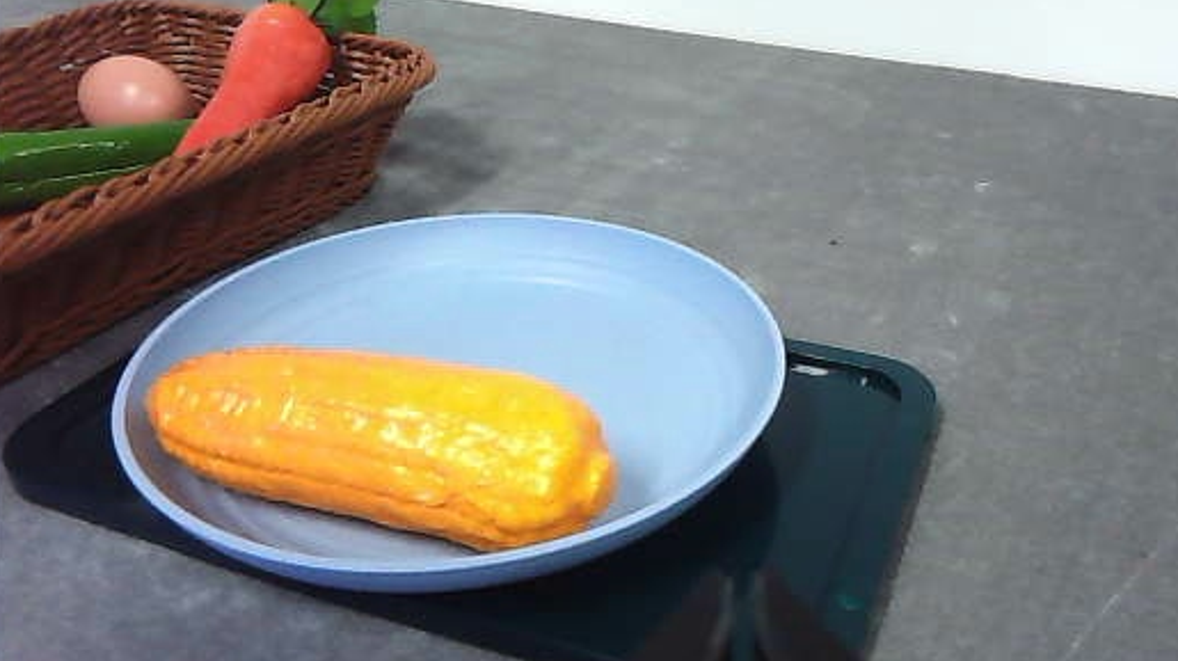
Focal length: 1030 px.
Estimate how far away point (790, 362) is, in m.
0.38
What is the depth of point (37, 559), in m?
0.29
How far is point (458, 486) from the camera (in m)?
0.26
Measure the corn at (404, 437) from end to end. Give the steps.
Real size: about 13.4 cm
Edge pixels: (158, 379), (614, 488)
Size in the image = sqrt((614 - 158)^2 + (488 - 379)^2) = 469 px
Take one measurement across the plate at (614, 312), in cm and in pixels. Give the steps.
Real size: about 19.1 cm
Edge pixels: (110, 424), (784, 382)
Size in the image = sqrt((784 - 110)^2 + (424 - 382)^2) = 675 px
